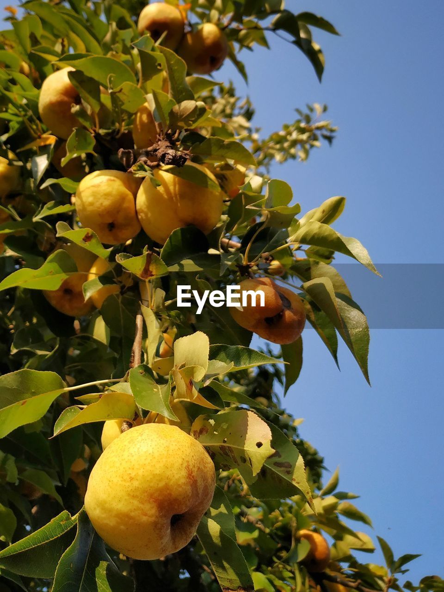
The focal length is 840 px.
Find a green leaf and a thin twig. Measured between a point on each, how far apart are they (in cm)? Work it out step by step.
Green leaf: at (342, 318), depth: about 62.7 cm
Thin twig: at (137, 342), depth: about 59.3 cm
Difference across the image: about 14.9 cm
Depth difference = 62.7 - 59.3 = 3.4 cm
Distance = sqrt(difference across the image^2 + depth difference^2) = sqrt(14.9^2 + 3.4^2) = 15.3 cm
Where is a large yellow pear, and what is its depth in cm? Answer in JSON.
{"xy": [150, 490], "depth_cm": 48.1}
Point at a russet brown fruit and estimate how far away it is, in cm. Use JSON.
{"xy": [272, 312], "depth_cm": 62.9}
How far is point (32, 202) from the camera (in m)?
0.843
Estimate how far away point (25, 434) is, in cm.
72.8
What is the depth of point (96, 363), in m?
0.825
